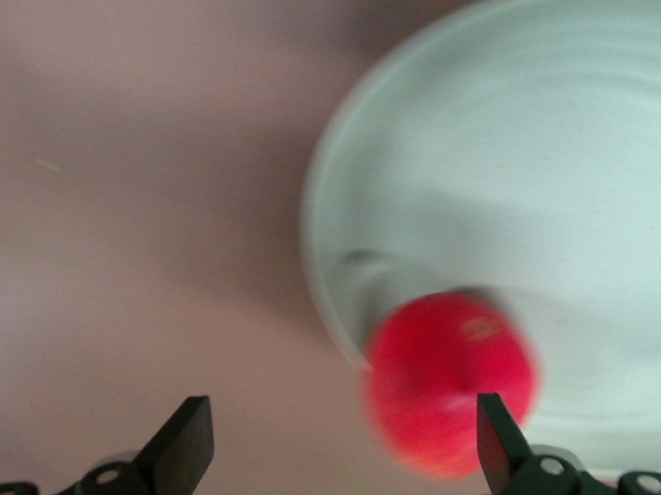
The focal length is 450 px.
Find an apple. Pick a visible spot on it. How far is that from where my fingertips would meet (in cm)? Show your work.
Where the fingertips would meet: at (345, 402), depth ~ 16.4 cm
Apple: at (447, 378), depth ~ 18.1 cm
Ahead = object depth - fingertip depth = 18.1 - 16.4 = 1.7 cm
Right of the fingertips ~ 4.0 cm
Down from the fingertips ~ -0.4 cm
Total distance = sqrt(ahead**2 + right**2 + down**2) = sqrt(1.7**2 + 4.0**2 + (-0.4)**2) = 4.4 cm
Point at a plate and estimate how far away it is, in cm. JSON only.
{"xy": [604, 192], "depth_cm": 18.2}
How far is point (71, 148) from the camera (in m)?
0.28
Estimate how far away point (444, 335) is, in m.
0.19
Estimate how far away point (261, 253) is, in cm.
27.0
